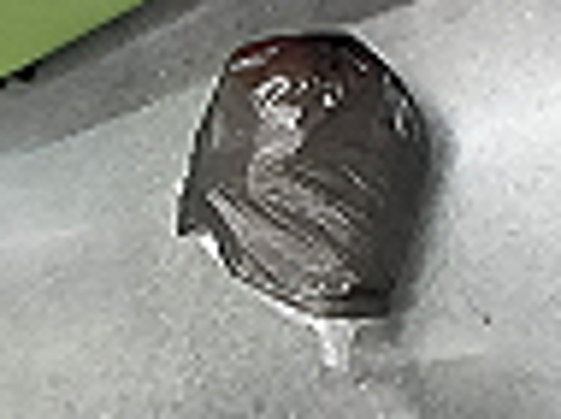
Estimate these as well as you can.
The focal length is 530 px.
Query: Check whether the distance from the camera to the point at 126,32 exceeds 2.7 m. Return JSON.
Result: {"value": false}
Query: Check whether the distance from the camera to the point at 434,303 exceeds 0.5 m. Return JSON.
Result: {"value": true}
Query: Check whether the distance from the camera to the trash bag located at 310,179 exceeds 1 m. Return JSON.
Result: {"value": false}
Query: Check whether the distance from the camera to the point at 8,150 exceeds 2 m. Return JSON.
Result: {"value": false}
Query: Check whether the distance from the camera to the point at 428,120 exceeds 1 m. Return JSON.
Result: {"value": false}
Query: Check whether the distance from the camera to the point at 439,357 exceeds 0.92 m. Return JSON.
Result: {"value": false}
